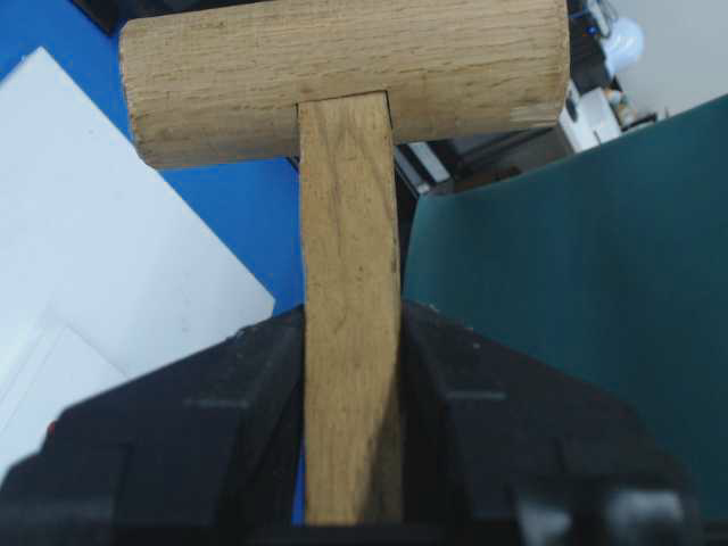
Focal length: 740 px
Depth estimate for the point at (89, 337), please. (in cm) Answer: about 37.7cm
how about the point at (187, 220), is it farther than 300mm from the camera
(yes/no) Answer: yes
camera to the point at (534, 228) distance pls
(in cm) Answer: about 56.8cm
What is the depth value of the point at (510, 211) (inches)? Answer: about 23.7in
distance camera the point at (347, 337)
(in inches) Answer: about 5.2in
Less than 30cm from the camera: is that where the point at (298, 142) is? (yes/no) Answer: yes
